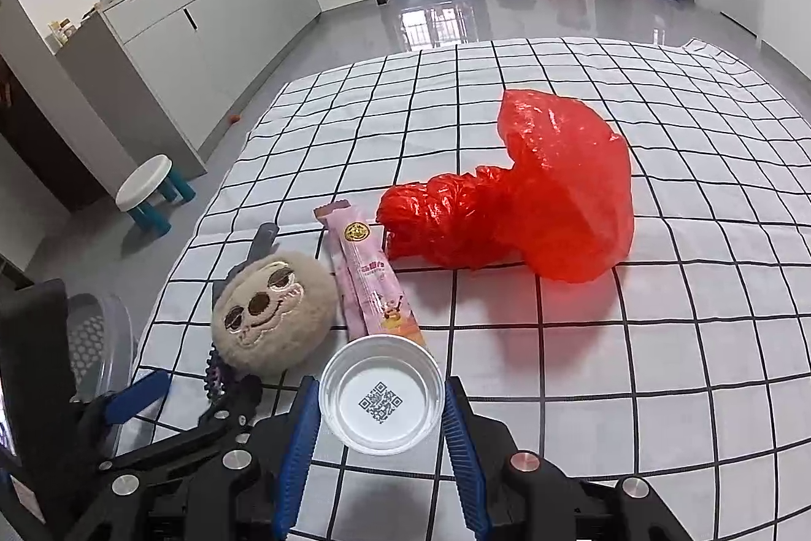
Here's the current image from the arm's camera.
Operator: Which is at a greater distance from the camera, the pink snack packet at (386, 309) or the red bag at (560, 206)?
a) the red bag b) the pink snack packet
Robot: b
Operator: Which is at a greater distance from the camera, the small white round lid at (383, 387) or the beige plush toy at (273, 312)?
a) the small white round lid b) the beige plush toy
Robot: b
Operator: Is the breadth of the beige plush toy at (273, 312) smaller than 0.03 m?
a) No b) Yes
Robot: a
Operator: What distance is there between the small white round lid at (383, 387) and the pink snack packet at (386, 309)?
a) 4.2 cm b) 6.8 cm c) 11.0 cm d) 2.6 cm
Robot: b
